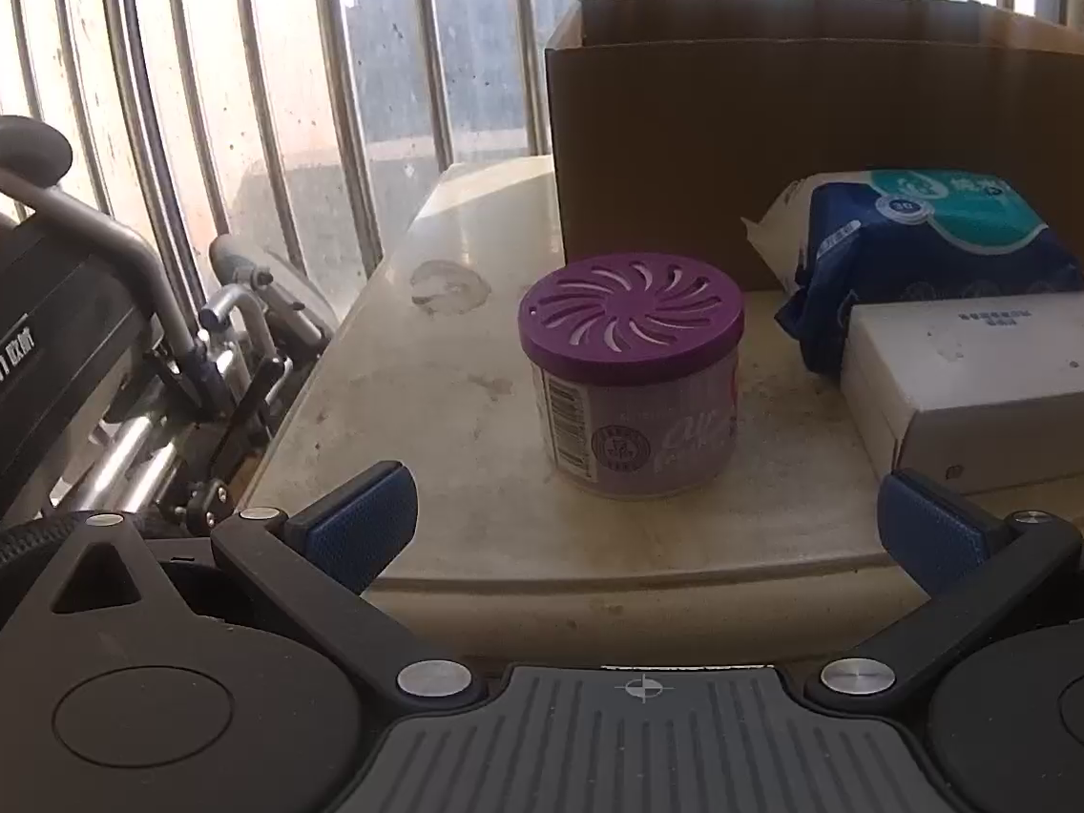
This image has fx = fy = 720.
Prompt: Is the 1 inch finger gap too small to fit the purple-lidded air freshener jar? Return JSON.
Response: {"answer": true}

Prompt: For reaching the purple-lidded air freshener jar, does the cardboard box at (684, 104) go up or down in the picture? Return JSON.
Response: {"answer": "down"}

